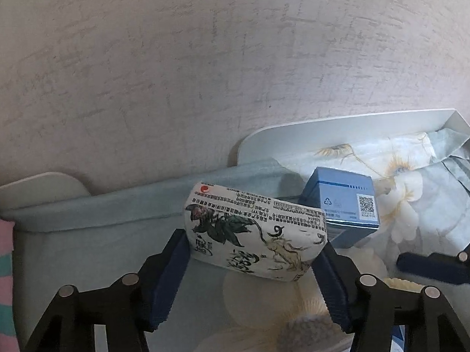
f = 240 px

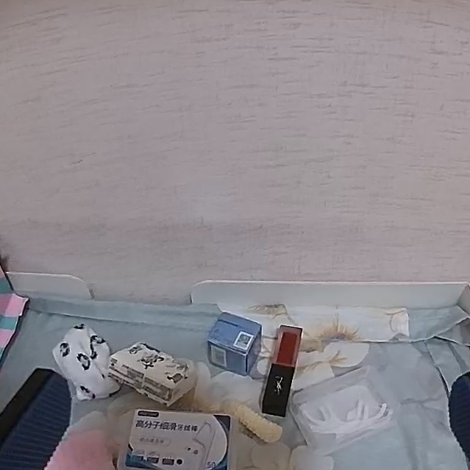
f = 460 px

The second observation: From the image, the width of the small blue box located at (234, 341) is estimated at 4.4 cm.
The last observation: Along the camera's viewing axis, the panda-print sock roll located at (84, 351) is 35.5 cm out.
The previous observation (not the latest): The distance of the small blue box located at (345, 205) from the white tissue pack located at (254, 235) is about 6.1 cm.
